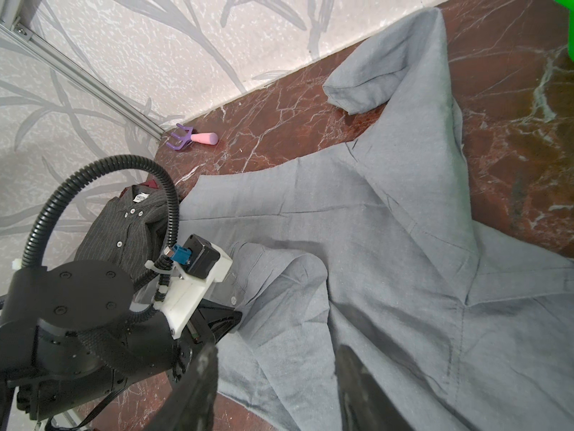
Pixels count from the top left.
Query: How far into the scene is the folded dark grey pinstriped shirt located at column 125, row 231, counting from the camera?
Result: Depth: 527 mm.
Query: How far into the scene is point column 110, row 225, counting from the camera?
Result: Depth: 563 mm.
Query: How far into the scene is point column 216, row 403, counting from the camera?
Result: Depth: 326 mm.
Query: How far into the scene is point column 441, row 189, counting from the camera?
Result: Depth: 237 mm.
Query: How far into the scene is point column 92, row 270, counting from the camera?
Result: Depth: 173 mm.
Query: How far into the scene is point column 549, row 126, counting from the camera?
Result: Depth: 252 mm.
